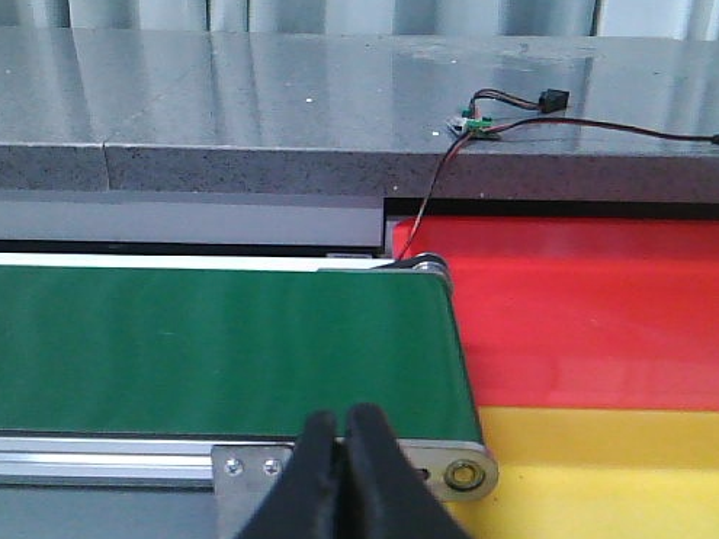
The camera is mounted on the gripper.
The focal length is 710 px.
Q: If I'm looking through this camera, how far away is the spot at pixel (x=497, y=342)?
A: Estimated at 483 millimeters.
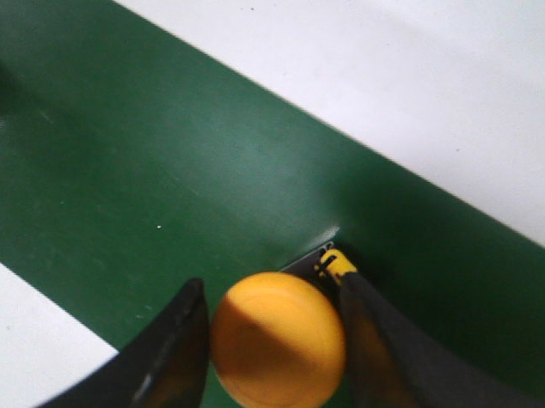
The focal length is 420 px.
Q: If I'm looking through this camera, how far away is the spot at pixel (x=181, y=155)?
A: Estimated at 203 millimeters.
